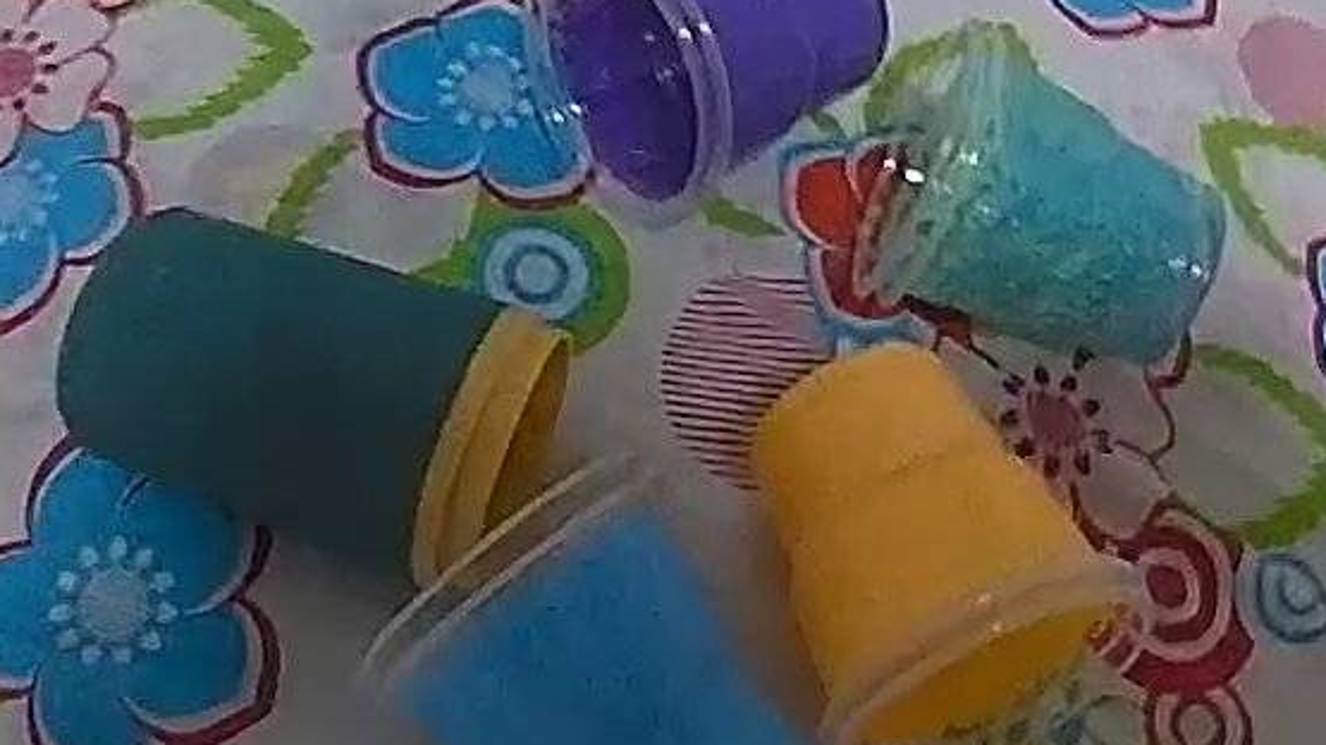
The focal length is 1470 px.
* **the yellow cup at (944, 571) distance from lens:** 28.0 centimeters
* **the yellow cup at (944, 571) span across:** 5.9 centimeters
* **3D distance between the purple cup at (691, 44) and the yellow cup at (944, 571):** 14.3 centimeters
